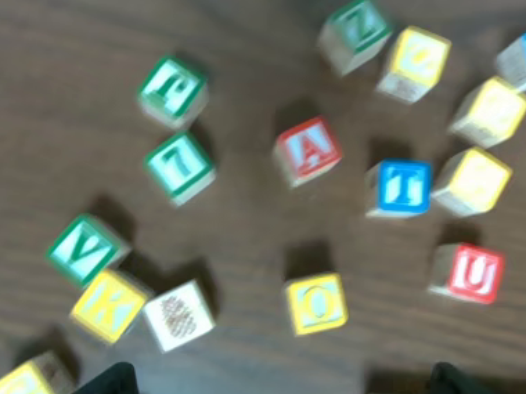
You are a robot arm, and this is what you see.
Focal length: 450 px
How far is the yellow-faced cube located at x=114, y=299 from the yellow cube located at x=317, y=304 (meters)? 0.115 meters
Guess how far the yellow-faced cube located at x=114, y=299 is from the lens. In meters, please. 0.250 meters
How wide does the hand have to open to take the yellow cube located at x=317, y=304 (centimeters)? 3.2 centimeters
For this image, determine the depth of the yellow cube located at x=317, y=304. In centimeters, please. 26.1 centimeters
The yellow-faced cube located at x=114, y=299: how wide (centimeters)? 3.0 centimeters
